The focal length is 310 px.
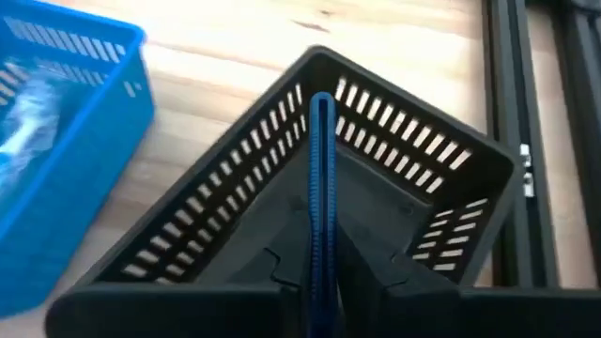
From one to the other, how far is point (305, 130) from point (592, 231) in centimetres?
17.2

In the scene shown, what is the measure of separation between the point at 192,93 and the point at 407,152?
0.15 metres

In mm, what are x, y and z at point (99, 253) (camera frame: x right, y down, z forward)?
(-108, 45, 164)

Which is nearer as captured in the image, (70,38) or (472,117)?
(70,38)

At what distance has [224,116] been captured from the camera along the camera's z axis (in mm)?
202

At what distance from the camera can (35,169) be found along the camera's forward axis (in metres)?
0.18

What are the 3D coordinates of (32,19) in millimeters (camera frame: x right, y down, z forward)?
(-148, -84, 168)

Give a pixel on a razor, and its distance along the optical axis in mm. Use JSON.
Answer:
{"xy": [39, 120], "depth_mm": 179}

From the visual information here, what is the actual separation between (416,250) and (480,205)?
40 mm

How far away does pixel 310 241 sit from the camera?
88mm

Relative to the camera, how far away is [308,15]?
0.801 ft

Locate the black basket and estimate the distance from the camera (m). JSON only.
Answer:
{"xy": [441, 169], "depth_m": 0.157}

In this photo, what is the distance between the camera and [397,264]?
0.07 m

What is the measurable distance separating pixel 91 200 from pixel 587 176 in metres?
0.29

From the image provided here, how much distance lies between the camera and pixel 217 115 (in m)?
0.20

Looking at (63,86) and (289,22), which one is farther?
(289,22)

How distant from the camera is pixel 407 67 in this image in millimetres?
224

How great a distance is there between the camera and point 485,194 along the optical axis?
0.14m

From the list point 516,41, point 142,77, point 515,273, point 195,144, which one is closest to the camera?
point 515,273
